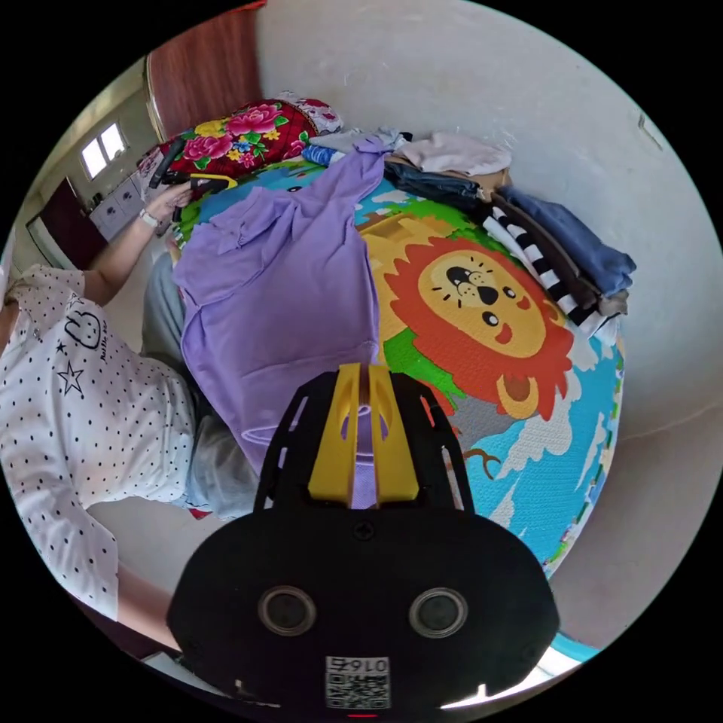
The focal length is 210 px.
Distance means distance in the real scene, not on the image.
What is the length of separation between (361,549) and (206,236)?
750 mm

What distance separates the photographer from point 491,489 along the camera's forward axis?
0.809 ft

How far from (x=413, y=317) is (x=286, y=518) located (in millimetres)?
352

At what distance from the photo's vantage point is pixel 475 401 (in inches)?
11.71

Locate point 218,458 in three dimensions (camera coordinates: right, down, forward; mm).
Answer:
(-305, 190, 360)

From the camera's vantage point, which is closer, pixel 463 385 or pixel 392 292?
pixel 463 385

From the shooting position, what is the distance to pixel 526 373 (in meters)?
0.31

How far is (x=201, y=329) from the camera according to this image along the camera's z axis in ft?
1.17

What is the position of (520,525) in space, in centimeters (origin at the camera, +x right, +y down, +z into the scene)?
(24.5, 24.6, 21.9)

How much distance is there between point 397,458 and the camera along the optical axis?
6.9 cm

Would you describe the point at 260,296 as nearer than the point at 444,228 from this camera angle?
Yes

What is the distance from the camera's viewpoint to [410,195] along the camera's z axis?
1.817ft

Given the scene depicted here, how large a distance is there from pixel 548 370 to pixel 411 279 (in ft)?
1.08

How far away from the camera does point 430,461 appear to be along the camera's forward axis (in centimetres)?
6.7

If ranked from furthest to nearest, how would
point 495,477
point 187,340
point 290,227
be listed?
point 290,227 > point 187,340 > point 495,477

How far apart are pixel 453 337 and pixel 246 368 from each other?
35.0 centimetres

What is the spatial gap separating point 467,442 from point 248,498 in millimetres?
389

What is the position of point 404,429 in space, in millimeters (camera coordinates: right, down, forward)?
(16, 24, 79)

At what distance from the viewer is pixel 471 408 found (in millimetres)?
293

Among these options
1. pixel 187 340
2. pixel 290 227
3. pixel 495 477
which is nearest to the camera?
pixel 495 477

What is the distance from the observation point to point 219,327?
0.35 meters

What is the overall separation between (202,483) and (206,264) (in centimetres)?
51.4

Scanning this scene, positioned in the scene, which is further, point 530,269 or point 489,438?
point 530,269
